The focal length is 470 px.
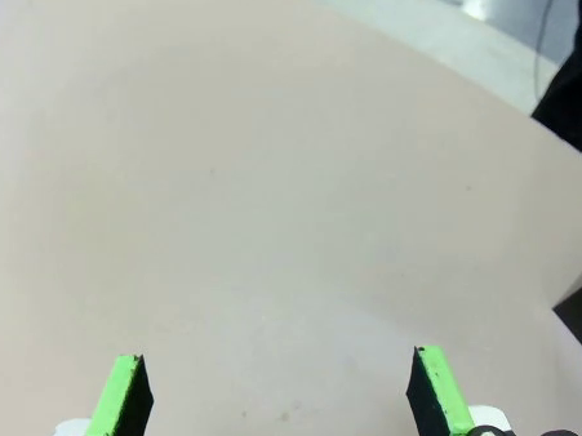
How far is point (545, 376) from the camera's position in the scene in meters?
0.275

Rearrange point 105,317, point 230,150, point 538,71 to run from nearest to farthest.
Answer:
point 105,317 < point 230,150 < point 538,71

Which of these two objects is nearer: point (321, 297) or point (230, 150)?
point (321, 297)

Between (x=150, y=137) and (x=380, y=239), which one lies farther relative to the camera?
(x=150, y=137)

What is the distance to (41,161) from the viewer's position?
0.399 m

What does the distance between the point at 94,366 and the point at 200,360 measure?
0.270 ft

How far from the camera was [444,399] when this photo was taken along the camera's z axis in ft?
0.341

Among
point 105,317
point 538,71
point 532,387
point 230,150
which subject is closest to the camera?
point 532,387

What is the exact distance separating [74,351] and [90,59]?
307mm

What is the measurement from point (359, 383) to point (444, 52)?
1423 mm

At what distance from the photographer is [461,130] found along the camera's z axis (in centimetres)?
36.2

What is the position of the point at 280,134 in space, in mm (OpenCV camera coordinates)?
(-8, -67, 378)

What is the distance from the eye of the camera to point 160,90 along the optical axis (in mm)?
416

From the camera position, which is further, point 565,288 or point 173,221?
point 173,221

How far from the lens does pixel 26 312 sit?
335 mm

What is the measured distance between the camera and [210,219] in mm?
352

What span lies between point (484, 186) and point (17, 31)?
22.33 inches

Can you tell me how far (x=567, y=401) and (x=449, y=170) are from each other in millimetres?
191

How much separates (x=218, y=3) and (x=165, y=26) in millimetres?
61

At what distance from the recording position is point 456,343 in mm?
293

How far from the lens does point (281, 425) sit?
28.2cm

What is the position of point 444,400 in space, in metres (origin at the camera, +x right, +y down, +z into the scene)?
(0.038, 0.043, 0.103)

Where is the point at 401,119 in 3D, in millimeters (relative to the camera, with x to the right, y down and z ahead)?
(91, -81, 372)
